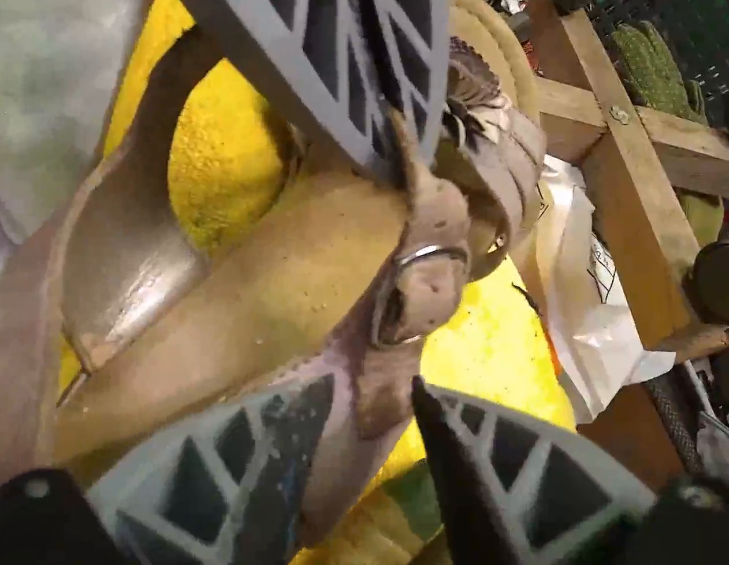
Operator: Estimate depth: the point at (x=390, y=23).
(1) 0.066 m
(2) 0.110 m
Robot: 2
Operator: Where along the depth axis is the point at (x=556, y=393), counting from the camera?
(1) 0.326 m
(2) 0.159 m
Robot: 1
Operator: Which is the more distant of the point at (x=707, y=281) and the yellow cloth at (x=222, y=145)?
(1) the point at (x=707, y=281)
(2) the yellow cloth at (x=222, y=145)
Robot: 1
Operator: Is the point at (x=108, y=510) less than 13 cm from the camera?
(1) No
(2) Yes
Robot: 2
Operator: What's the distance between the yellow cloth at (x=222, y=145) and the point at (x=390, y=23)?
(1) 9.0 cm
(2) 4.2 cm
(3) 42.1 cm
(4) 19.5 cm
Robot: 1
